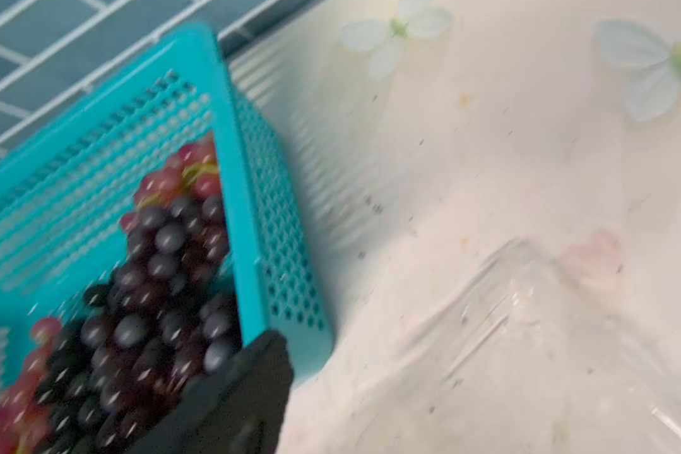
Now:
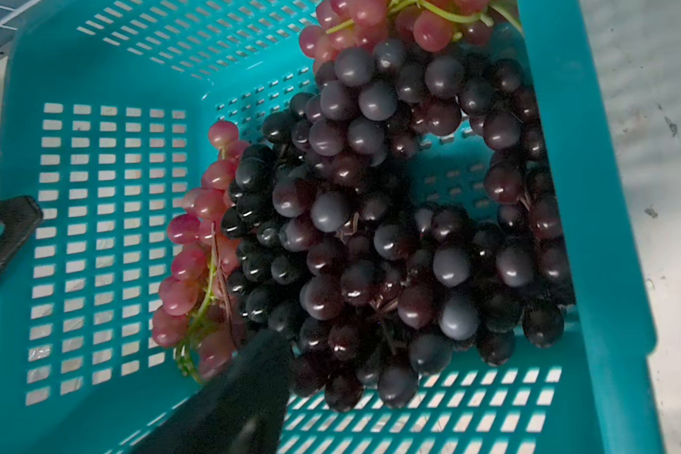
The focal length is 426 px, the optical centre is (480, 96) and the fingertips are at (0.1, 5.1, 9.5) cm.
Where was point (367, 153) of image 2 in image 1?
[164, 279]
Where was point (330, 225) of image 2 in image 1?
[130, 340]
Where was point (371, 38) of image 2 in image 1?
[168, 198]
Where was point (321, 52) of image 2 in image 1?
[133, 224]
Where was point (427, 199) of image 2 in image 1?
[210, 297]
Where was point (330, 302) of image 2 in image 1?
[126, 394]
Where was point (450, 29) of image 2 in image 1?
[217, 177]
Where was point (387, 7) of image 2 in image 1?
[180, 177]
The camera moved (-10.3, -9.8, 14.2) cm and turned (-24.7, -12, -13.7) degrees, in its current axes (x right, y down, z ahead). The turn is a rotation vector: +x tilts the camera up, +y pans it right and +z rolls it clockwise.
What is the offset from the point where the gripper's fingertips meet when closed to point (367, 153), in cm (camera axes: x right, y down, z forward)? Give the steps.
In image 1: (164, 279)
Lens distortion: small, but non-square pixels can throw off triangulation
Estimated depth: about 20.9 cm
Right of the camera: about -5.6 cm
Down from the camera: about 2.6 cm
Offset = (right, down, depth) - fingertips = (-5.6, 2.6, 20.9) - (0.1, 5.1, 9.5) = (-5.7, -2.5, 11.4) cm
Between the fingers? no
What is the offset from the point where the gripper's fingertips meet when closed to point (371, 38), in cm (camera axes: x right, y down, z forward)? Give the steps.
In image 1: (168, 198)
Lens distortion: small, but non-square pixels can throw off triangulation
Estimated depth: about 22.1 cm
Right of the camera: about -5.7 cm
Down from the camera: about -2.8 cm
Offset = (right, down, depth) - fingertips = (-5.7, -2.8, 22.1) - (0.1, 5.1, 9.5) = (-5.8, -7.9, 12.6) cm
Between the fingers? no
